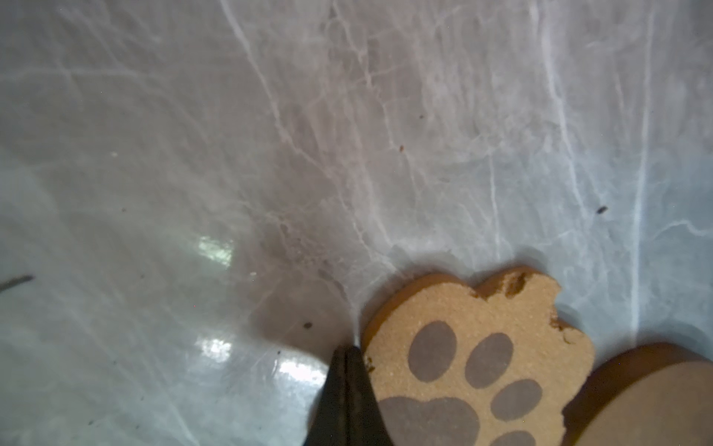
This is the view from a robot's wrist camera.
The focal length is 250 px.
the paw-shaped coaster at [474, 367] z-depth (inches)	4.0
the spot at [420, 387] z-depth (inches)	3.9
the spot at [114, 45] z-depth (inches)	2.6
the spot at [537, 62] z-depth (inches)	3.4
